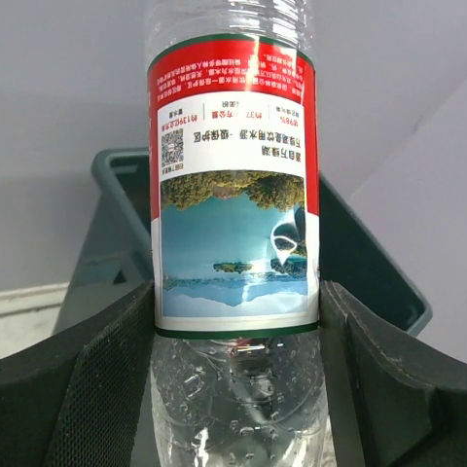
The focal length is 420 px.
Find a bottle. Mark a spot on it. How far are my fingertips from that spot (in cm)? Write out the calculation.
Where the fingertips would meet: at (237, 291), depth ≈ 14.9 cm
Bottle: at (237, 381), depth ≈ 12.6 cm
Ahead = object depth - fingertip depth = 12.6 - 14.9 = -2.3 cm
Right of the fingertips ≈ 0.1 cm
Down from the fingertips ≈ 2.4 cm
Distance = √(ahead² + right² + down²) = √((-2.3)² + 0.1² + 2.4²) = 3.3 cm
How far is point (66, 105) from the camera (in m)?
0.397
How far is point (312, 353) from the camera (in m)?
0.133
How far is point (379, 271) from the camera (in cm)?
52.1
